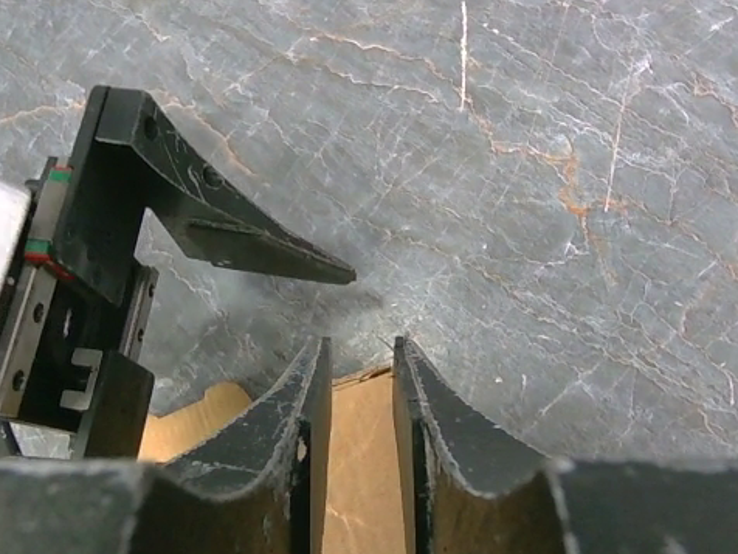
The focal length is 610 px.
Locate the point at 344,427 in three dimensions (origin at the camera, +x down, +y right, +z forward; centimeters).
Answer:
(6.8, -1.1, 27.2)

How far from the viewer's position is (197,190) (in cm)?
21.6

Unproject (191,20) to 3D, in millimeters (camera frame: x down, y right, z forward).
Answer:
(-160, -111, 377)

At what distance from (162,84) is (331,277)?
18.8cm

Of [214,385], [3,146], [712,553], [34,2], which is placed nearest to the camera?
[712,553]

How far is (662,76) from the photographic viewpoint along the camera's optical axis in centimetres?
29.0

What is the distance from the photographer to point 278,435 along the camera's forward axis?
0.290 ft

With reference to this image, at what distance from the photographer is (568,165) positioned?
288 mm

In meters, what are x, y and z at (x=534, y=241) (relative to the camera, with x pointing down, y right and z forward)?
(-0.016, 0.077, 0.281)

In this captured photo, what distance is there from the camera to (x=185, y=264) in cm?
32.3

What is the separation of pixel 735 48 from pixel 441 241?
16.7 cm

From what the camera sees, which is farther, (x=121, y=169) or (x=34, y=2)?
(x=34, y=2)

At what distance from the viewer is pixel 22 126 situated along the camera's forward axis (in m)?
0.39

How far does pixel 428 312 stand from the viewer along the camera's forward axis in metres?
0.28

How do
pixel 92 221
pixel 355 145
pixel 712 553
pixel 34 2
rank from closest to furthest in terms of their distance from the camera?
pixel 712 553 < pixel 92 221 < pixel 355 145 < pixel 34 2

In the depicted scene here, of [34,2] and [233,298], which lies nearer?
[233,298]

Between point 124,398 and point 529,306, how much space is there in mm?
173

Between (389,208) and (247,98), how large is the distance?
114 millimetres

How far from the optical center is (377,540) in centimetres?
25.6

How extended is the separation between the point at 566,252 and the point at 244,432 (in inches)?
8.57

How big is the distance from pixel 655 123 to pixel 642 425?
141 millimetres

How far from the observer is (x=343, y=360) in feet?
0.94

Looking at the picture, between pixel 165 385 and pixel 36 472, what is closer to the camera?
pixel 36 472
